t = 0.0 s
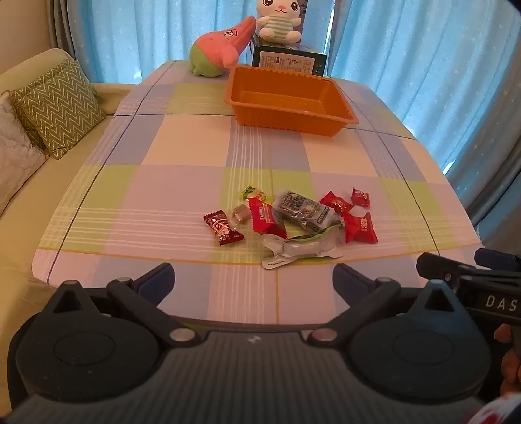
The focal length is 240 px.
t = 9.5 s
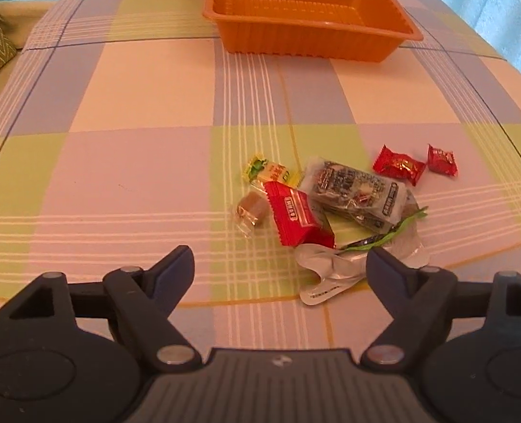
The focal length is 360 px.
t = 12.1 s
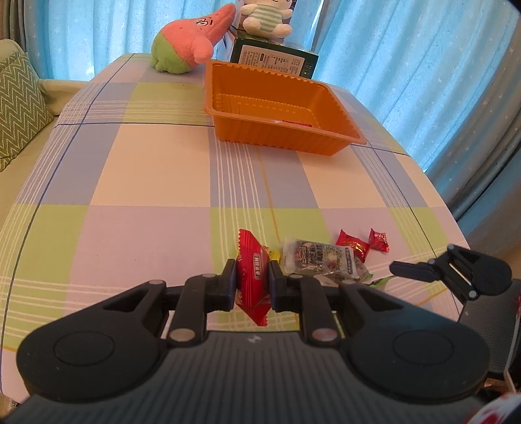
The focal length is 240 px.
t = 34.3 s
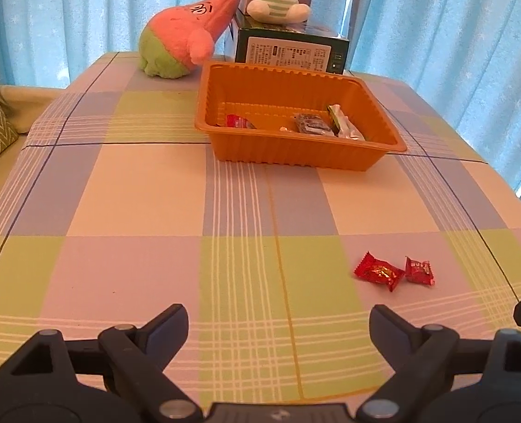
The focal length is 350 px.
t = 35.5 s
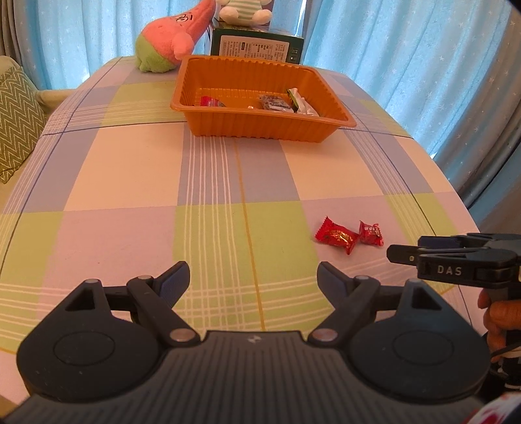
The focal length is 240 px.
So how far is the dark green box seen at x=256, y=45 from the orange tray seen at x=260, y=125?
About 0.251 m.
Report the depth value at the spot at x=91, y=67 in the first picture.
About 1.018 m.
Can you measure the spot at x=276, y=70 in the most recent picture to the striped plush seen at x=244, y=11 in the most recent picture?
About 0.156 m.
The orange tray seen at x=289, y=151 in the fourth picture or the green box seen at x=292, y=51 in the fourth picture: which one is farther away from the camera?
The green box.
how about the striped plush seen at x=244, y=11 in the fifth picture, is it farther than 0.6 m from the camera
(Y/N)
N.
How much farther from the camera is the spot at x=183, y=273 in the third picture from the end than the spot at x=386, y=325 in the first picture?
0.163 m.
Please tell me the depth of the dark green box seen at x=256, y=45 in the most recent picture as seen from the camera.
About 0.439 m.
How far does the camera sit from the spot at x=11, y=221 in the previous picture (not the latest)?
About 0.318 m.
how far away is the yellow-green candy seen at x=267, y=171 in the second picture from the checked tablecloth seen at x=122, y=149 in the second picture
About 0.133 m.
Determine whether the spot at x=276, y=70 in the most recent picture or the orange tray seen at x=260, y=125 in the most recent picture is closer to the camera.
The orange tray seen at x=260, y=125 in the most recent picture.
